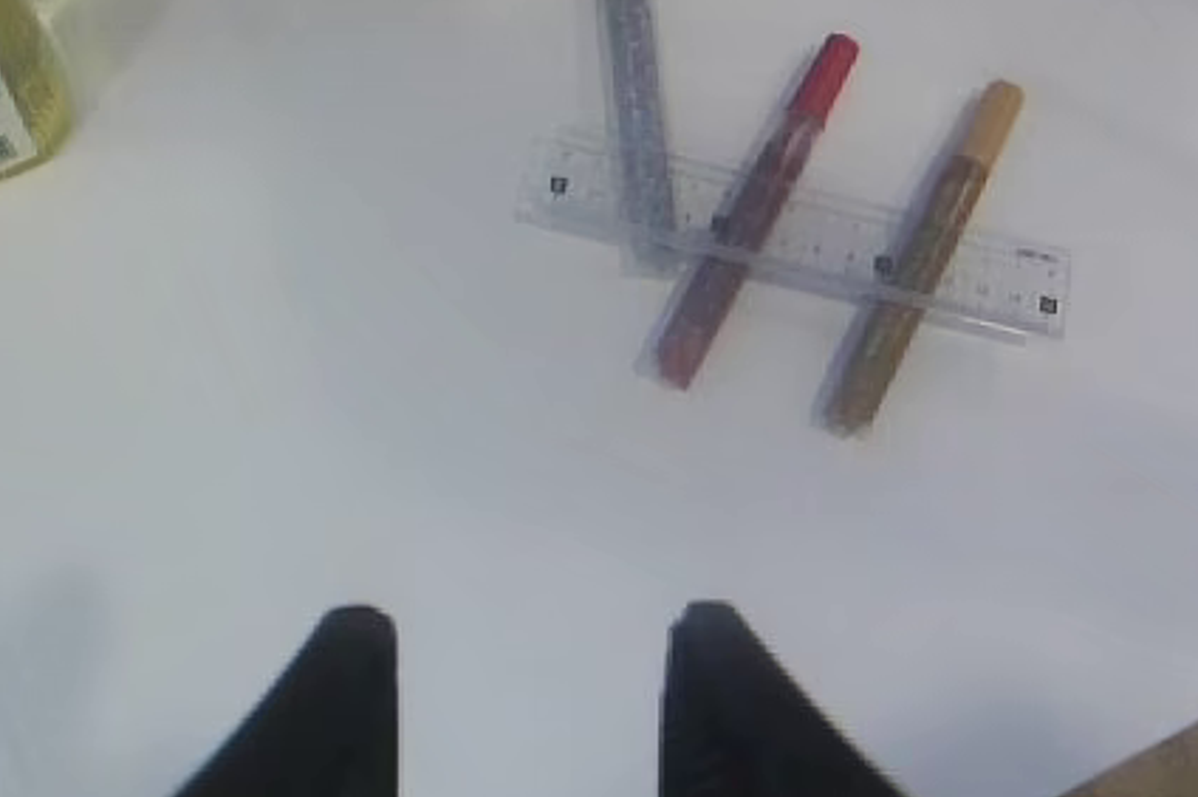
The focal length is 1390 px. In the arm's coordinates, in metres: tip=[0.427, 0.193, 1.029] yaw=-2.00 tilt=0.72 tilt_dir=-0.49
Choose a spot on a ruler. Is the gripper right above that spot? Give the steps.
Ruler: at (1004, 284)
Spot straight below the gripper: (458, 794)
Offset right in the picture ≈ 0.162 m
Offset up in the picture ≈ 0.149 m
Picture right, in the arm's axes = (cos(yaw), sin(yaw)) = (cos(-2.00), sin(-2.00)) = (-0.416, -0.909)
Picture up, in the arm's axes = (-sin(yaw), cos(yaw)) = (0.909, -0.416)
Move = offset right × picture right + offset up × picture up = 0.162 × (-0.416, -0.909) + 0.149 × (0.909, -0.416) = (0.068, -0.209) m
New position = tip + move = (0.427, 0.193) + (0.068, -0.209) = (0.495, -0.016) m
Distance to move = √(0.068² + (-0.209)²) = 0.220 m
Lined up (within 0.02 m)? 0.220 ≥ 0.02, so no
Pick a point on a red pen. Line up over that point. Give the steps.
Red pen: at (741, 227)
Spot straight below the gripper: (458, 794)
Offset right in the picture ≈ 0.082 m
Offset up in the picture ≈ 0.165 m
Picture right, in the arm's axes = (cos(yaw), sin(yaw)) = (cos(-2.00), sin(-2.00)) = (-0.416, -0.909)
Picture up, in the arm's axes = (-sin(yaw), cos(yaw)) = (0.909, -0.416)
Move = offset right × picture right + offset up × picture up = 0.082 × (-0.416, -0.909) + 0.165 × (0.909, -0.416) = (0.116, -0.143) m
New position = tip + move = (0.427, 0.193) + (0.116, -0.143) = (0.543, 0.050) m
Distance to move = √(0.116² + (-0.143)²) = 0.184 m
Already lined up (within 0.02 m)? 0.184 ≥ 0.02, so no
